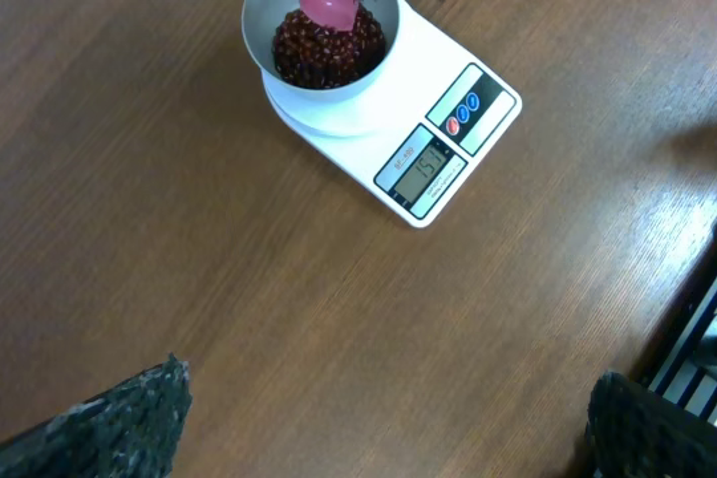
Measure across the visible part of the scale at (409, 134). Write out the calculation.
Real size ≈ 15.3 cm
Edge pixels: (333, 161), (438, 29)
Apparent size = √((438 - 333)² + (161 - 29)²) = 169 px
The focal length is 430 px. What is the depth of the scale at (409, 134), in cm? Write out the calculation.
Depth = focal length × real size / apparent size = 430 × 15.3 / 169 = 38.9 cm
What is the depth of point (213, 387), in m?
0.373
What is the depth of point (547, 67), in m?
0.408
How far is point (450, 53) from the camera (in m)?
0.385
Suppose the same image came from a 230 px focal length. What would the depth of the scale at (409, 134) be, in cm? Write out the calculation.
Depth = focal length × real size / apparent size = 230 × 15.3 / 169 = 20.8 cm
